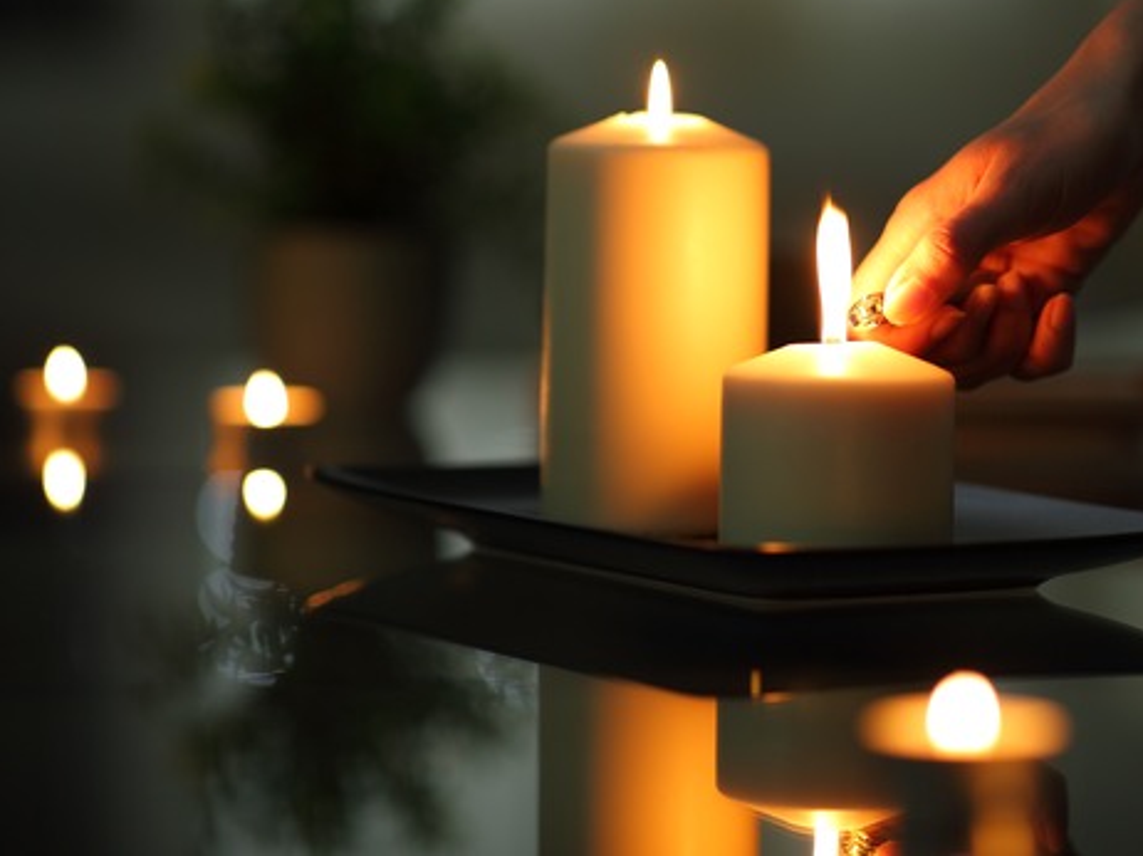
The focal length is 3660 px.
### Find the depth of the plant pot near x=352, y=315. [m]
1.659m

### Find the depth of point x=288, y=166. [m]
1.714m

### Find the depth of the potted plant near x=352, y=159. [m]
1.705m

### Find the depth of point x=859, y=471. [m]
1.028m

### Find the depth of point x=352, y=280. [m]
1.661m

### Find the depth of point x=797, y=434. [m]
1.025m

